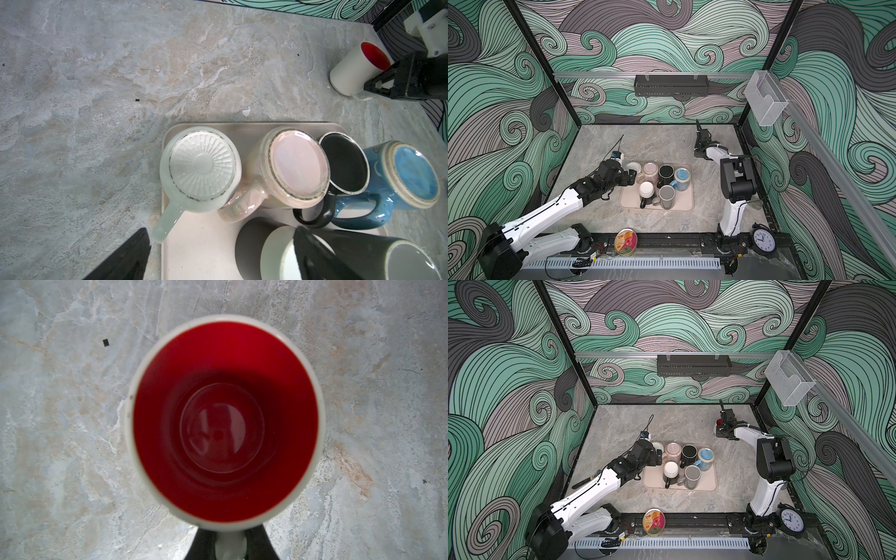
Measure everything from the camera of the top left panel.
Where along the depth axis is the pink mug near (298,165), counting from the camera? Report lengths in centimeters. 17.2
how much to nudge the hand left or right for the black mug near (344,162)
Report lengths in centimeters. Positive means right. 16.6
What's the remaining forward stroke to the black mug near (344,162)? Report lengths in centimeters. 11.5
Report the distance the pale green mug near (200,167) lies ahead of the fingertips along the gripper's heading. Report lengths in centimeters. 8.0
